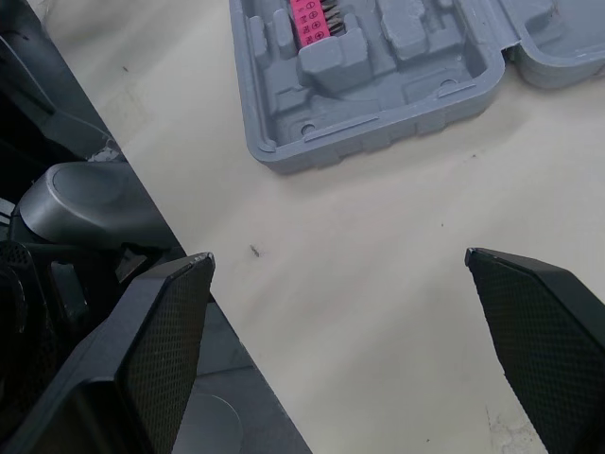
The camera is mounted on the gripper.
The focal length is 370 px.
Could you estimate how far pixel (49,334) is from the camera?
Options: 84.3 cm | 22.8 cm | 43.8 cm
22.8 cm

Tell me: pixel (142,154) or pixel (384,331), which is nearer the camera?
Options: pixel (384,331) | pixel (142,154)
pixel (384,331)

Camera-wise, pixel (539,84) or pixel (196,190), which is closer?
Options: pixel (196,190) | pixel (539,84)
pixel (539,84)

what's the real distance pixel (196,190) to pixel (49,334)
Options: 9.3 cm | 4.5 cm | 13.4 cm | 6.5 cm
13.4 cm

